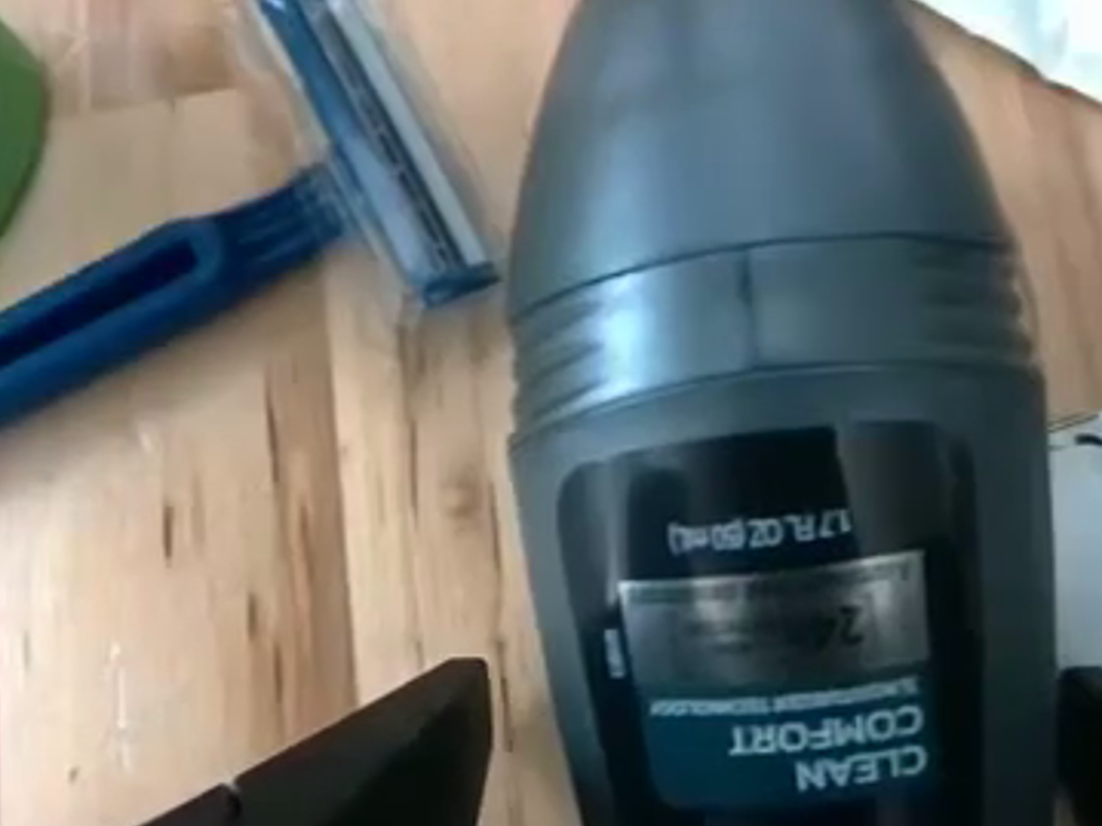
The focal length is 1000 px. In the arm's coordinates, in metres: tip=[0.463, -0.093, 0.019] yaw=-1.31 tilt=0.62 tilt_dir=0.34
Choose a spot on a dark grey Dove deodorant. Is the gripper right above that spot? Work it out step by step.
Dark grey Dove deodorant: at (778, 575)
Spot straight below the gripper: (783, 724)
Error right in the image: about -0.001 m
Error up in the image: about 0.008 m
Image right, in the arm's axes = (cos(yaw), sin(yaw)) = (cos(-1.31), sin(-1.31)) = (0.258, -0.966)
Image up, in the arm's axes = (-sin(yaw), cos(yaw)) = (0.966, 0.258)
Move = error right * image right + error up * image up = -0.001 * (0.258, -0.966) + 0.008 * (0.966, 0.258) = (0.007, 0.003) m
Target = tip + move = (0.463, -0.093) + (0.007, 0.003) = (0.470, -0.090) m
Distance to move = sqrt(0.007^2 + 0.003^2) = 0.008 m
Lined up (within 0.02 m)? 0.008 < 0.02, so yes
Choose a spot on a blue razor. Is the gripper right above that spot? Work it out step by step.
Blue razor: at (41, 345)
Spot straight below the gripper: (783, 724)
Error right in the image: about -0.086 m
Error up in the image: about 0.044 m
Image right, in the arm's axes = (cos(yaw), sin(yaw)) = (cos(-1.31), sin(-1.31)) = (0.258, -0.966)
Image up, in the arm's axes = (-sin(yaw), cos(yaw)) = (0.966, 0.258)
Move = error right * image right + error up * image up = -0.086 * (0.258, -0.966) + 0.044 * (0.966, 0.258) = (0.020, 0.094) m
Target = tip + move = (0.463, -0.093) + (0.020, 0.094) = (0.483, 0.001) m
Distance to move = sqrt(0.020^2 + 0.094^2) = 0.096 m
Lined up (within 0.02 m)? 0.096 >= 0.02, so no
